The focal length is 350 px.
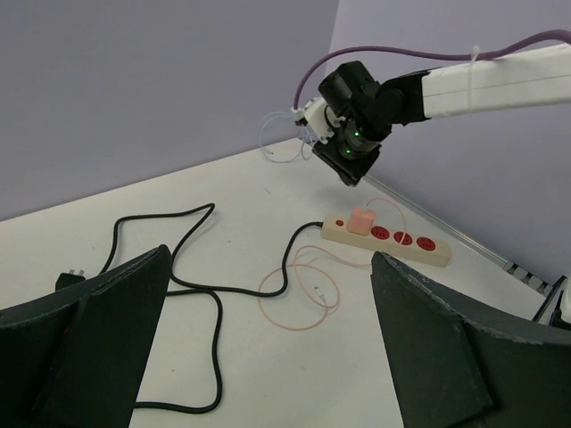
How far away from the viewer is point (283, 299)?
561mm

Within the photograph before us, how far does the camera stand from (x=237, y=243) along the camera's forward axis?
2.115 feet

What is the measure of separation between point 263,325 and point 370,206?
403 millimetres

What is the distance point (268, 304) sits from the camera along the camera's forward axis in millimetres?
549

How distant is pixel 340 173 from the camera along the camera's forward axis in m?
0.61

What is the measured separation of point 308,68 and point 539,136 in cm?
53.9

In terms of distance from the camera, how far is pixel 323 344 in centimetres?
50.8

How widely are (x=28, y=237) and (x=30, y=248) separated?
1.16 inches

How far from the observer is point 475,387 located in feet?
0.23

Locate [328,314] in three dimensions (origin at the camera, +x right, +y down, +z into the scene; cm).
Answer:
(7.0, 15.5, 55.2)

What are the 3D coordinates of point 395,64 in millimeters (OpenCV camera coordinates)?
(256, -349, 797)

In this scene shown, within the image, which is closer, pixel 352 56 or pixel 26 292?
pixel 26 292

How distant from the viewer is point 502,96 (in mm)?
370

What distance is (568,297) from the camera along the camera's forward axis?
43.9 centimetres

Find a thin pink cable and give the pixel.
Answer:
(299, 299)

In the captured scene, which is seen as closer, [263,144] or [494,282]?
[494,282]

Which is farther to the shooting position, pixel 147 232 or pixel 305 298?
pixel 147 232

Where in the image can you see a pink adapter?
(360, 220)

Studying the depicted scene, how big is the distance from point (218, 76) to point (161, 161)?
0.22 m
